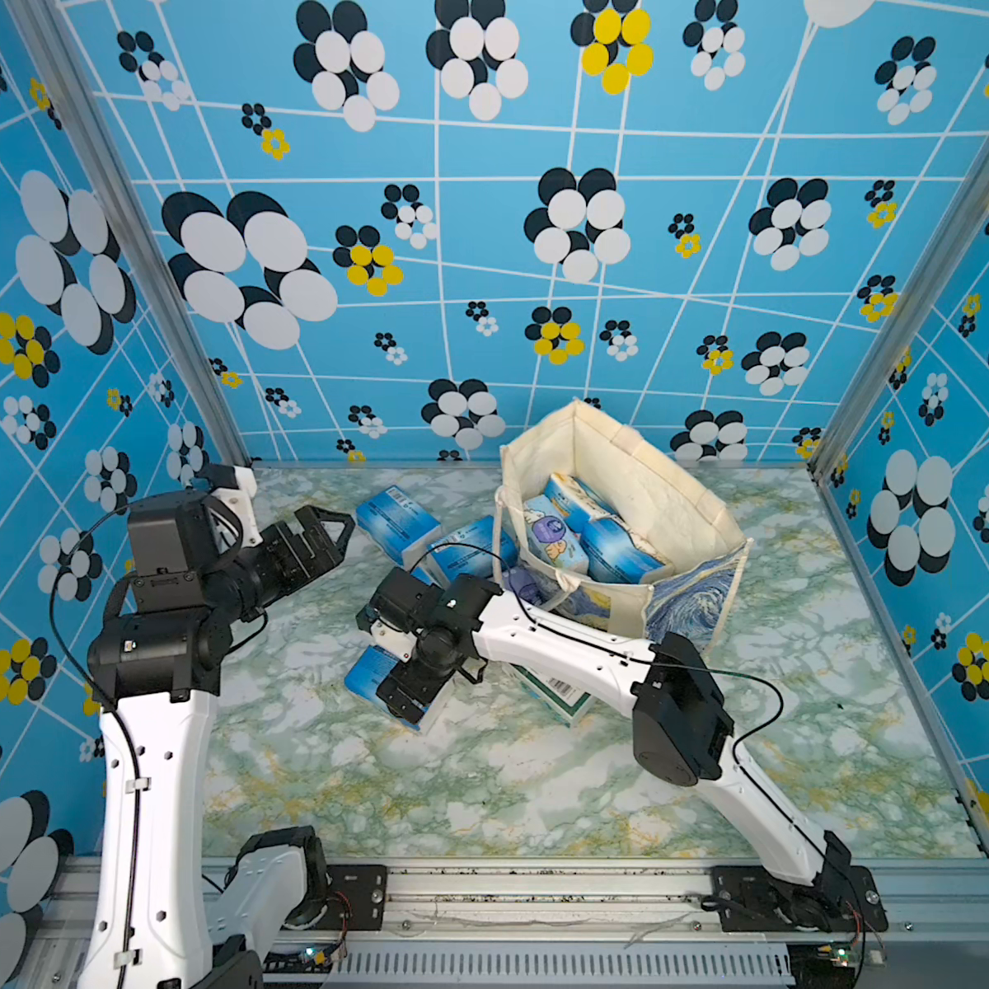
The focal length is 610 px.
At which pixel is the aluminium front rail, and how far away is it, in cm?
(440, 902), 76.4 cm
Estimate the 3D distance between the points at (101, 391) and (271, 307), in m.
0.293
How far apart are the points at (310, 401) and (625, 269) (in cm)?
61.4
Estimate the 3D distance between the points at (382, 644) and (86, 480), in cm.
45.7
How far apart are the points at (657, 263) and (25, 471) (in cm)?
91.5
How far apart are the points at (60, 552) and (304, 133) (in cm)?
63.5
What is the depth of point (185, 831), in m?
0.408
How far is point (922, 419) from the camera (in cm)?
98.2
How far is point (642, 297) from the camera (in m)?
1.000
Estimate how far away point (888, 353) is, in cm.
101.9
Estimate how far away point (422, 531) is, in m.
1.038
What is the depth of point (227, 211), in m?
0.887
